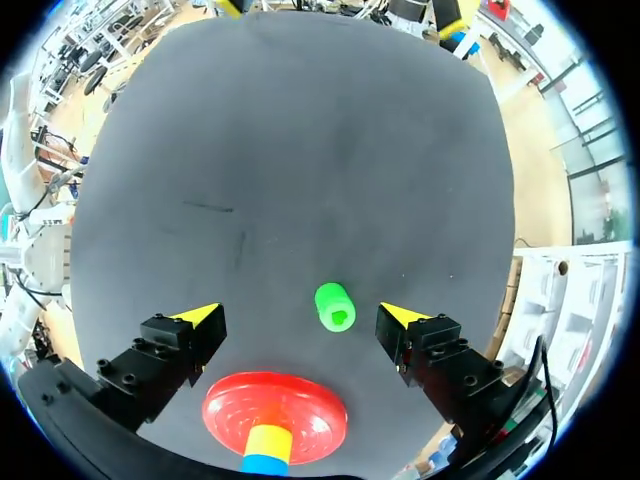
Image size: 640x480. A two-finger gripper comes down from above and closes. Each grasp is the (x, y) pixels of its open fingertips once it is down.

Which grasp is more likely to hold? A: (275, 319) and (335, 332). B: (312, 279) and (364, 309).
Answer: B

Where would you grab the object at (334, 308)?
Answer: [[305, 311], [360, 293]]

